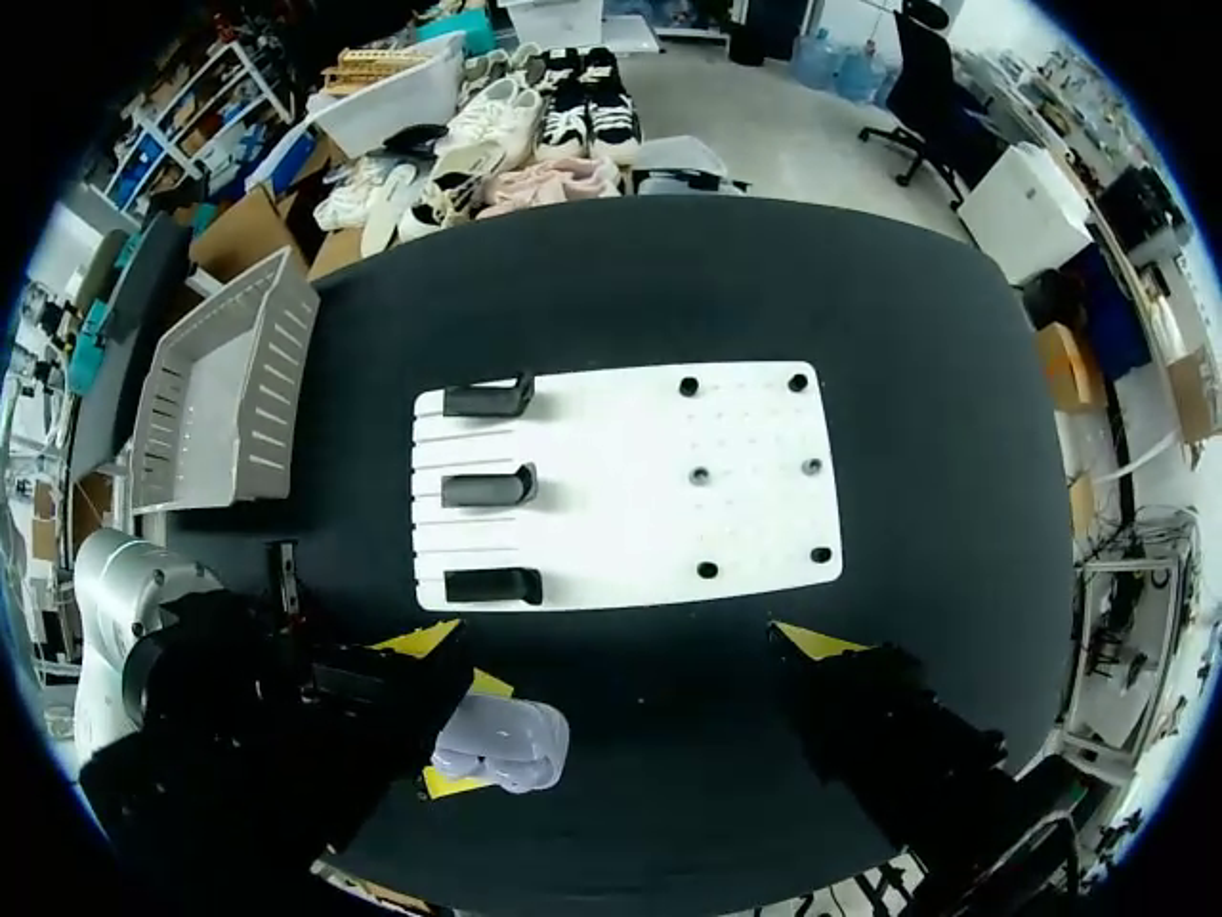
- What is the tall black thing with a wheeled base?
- It is an office chair.
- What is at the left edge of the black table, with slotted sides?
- A light grey plastic basket.
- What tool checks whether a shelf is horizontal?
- A spirit level.
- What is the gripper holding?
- The left gripper is holding a pale lavender, rounded object between its yellow jaws.
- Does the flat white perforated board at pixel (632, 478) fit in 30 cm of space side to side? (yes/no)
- Yes
